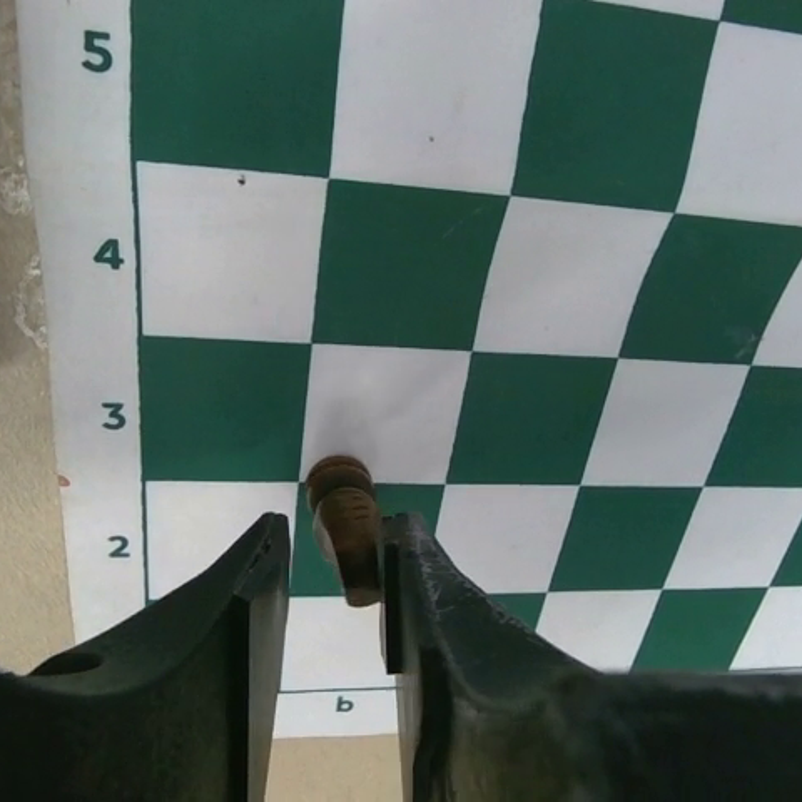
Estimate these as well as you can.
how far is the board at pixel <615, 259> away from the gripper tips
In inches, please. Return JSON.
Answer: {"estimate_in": 3.3}
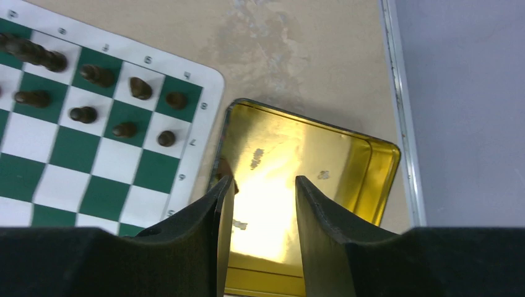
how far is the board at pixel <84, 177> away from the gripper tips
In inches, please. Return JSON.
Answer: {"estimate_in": 7.7}
